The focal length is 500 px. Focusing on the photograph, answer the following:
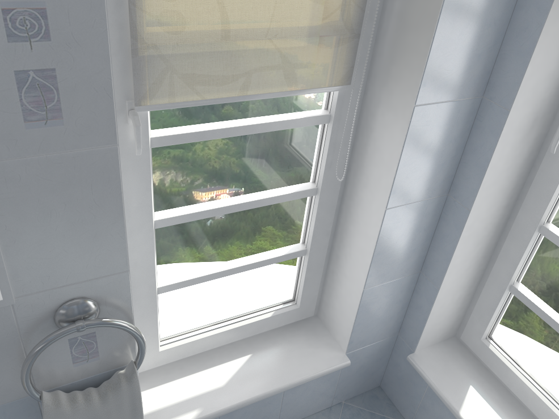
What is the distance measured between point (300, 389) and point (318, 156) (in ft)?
2.94

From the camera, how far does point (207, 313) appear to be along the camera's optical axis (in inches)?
67.3

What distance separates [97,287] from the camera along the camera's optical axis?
116 centimetres

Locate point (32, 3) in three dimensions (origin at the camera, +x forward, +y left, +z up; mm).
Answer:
(787, 388, 324)

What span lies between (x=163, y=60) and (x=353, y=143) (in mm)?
693

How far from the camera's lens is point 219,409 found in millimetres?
1646

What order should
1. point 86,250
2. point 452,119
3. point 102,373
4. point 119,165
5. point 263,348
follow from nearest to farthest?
point 119,165
point 86,250
point 102,373
point 452,119
point 263,348

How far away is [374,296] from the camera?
175 centimetres

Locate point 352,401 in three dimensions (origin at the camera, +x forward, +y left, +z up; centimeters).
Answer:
(211, -31, -80)

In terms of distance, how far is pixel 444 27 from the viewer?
1213 millimetres

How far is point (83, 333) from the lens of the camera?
48.1 inches

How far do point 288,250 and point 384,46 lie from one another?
0.73 m

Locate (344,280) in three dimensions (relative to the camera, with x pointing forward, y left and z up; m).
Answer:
(1.79, -0.23, -0.25)

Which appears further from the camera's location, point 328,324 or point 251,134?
point 328,324

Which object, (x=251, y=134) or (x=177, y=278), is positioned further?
(x=177, y=278)

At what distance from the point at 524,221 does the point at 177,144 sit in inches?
43.7

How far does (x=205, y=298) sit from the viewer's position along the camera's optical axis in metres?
1.66

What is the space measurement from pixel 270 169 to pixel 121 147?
45cm

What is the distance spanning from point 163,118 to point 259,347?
39.3 inches

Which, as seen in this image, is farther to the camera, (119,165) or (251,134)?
(251,134)

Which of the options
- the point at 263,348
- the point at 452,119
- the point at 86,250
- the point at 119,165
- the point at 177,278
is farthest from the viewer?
the point at 263,348

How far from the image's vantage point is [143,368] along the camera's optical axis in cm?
169

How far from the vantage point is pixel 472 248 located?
1684 millimetres
